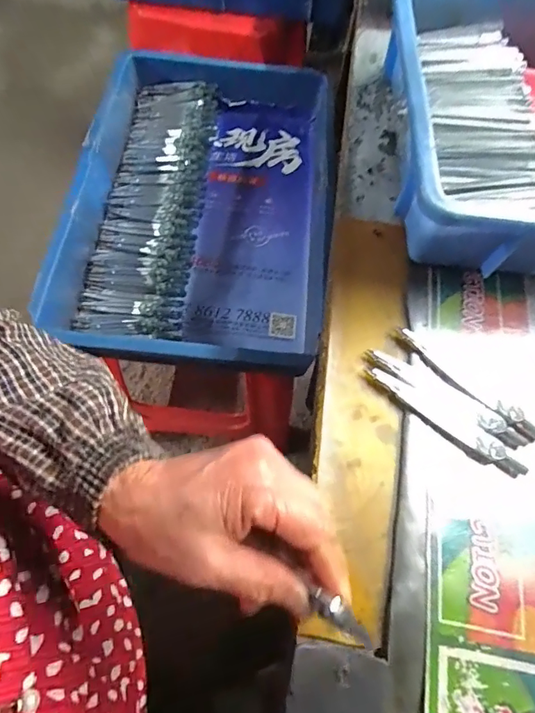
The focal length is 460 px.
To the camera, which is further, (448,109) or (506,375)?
(448,109)

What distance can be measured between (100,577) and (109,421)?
0.17 metres

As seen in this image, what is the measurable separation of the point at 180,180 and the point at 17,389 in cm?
35.4

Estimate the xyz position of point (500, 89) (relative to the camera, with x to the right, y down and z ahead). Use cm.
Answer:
(19.6, -22.6, 38.0)

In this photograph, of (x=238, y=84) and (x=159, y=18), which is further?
(x=159, y=18)

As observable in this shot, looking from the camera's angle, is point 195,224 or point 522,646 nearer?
point 522,646

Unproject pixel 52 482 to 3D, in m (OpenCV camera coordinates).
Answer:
(-0.110, 0.064, 0.240)

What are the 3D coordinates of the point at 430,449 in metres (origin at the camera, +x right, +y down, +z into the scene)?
(0.104, 0.059, 0.306)

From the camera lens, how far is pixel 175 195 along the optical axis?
0.53 meters

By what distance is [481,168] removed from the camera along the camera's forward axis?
0.34 m

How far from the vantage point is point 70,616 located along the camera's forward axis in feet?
0.98

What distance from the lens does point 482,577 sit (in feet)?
0.91

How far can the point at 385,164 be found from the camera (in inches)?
15.95

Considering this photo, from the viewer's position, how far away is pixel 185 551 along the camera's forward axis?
21.5 centimetres

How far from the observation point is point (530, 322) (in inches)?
13.66

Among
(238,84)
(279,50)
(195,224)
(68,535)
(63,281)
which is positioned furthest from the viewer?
(279,50)

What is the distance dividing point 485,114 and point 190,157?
0.33 m

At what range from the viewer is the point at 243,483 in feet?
0.70

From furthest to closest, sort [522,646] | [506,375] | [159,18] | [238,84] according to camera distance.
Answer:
[159,18], [238,84], [506,375], [522,646]

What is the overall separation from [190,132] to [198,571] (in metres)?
0.54

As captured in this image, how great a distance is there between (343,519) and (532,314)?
20.9cm

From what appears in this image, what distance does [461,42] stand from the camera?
41.4 cm

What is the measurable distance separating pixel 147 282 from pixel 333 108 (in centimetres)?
34.4
